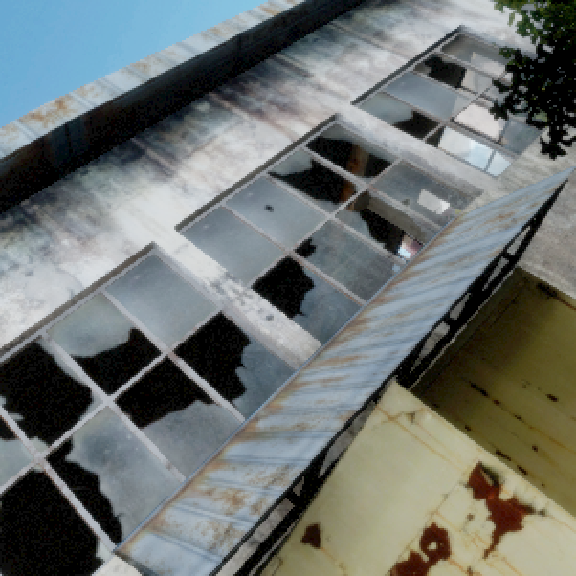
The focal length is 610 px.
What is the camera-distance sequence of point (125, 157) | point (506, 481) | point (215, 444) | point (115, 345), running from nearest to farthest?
point (506, 481), point (125, 157), point (115, 345), point (215, 444)

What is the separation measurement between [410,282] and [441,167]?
2.96m

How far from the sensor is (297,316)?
22015mm

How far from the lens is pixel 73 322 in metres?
11.4

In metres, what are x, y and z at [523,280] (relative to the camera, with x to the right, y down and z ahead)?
(2.88, -0.17, 8.40)

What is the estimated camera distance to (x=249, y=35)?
10394mm

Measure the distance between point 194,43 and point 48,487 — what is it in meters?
9.96

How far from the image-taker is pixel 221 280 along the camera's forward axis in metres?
7.82

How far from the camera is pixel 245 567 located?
5.82 m

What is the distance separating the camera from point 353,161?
13.6m

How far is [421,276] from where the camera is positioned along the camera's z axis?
7.34 meters

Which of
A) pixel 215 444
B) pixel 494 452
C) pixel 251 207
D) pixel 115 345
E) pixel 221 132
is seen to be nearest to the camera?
pixel 494 452

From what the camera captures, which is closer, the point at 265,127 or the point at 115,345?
the point at 265,127

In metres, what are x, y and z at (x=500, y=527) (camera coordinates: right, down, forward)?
(1.29, 1.48, 4.37)

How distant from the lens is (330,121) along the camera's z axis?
1024cm

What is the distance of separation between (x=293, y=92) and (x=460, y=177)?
10.2 ft

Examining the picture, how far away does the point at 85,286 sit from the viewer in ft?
24.6

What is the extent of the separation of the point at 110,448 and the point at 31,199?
302 inches

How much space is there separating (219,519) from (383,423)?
1.50m

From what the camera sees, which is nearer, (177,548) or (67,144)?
(177,548)

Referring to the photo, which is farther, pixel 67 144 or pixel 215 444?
pixel 215 444

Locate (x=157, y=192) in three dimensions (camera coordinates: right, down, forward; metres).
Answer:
(-1.92, -1.42, 8.63)

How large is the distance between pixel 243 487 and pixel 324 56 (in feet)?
28.0
